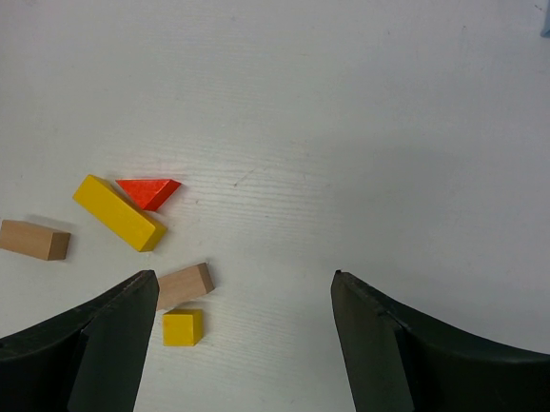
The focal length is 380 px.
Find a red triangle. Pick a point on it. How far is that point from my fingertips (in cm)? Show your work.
Where the fingertips would meet: pixel (242, 279), depth ≈ 14.9 cm
Red triangle: pixel (147, 193), depth ≈ 29.6 cm
Forward = object depth - fingertip depth = 29.6 - 14.9 = 14.7 cm
Right of the fingertips ≈ -7.4 cm
Down from the fingertips ≈ -4.7 cm
Straight-line distance = √(forward² + right² + down²) = √(14.7² + (-7.4)² + (-4.7)²) = 17.1 cm
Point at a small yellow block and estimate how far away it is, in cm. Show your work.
Position in the image: (181, 326)
Edges: (163, 327), (204, 327)
Size in the image = 204 - 163 = 41 px
Actual size ≈ 3.3 cm
Depth = focal length × actual size / size in the image = 380 × 3.3 / 41 = 30.6 cm
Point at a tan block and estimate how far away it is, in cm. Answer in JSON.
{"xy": [32, 239], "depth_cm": 31.2}
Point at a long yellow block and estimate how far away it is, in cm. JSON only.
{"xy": [119, 212], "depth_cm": 30.0}
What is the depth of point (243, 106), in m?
0.311
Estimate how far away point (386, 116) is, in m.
0.293
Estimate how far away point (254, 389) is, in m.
0.303
